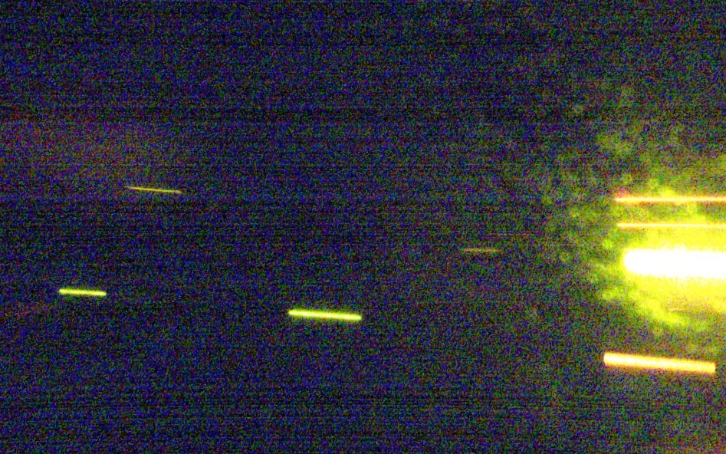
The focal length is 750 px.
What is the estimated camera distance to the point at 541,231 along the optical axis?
4.98m

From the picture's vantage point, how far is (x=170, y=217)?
7.11 meters

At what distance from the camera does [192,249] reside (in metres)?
6.98

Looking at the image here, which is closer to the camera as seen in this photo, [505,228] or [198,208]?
[505,228]

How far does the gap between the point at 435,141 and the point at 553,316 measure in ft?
4.66

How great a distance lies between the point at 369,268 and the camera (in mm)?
5789

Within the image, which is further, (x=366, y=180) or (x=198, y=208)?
(x=198, y=208)

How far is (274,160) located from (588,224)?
2.58m

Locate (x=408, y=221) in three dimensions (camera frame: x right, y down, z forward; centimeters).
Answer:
(32, -4, 545)

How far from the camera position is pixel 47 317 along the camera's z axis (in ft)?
32.0

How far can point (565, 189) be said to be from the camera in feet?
16.3

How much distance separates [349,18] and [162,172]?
2716 mm

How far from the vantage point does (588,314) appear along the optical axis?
5.05 meters

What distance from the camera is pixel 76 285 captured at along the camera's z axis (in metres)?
7.54

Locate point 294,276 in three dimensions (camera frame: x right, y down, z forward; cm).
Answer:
(-57, 40, 629)

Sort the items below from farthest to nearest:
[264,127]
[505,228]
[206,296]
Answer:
[206,296], [264,127], [505,228]

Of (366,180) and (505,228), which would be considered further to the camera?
(366,180)

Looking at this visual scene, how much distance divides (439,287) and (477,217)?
0.64 metres

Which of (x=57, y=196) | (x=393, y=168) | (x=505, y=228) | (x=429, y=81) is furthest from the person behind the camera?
(x=57, y=196)

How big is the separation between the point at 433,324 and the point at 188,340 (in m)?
3.40

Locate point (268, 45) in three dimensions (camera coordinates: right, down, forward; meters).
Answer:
(-0.81, -1.49, 6.33)

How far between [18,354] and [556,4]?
6123mm

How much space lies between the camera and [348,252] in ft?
19.3
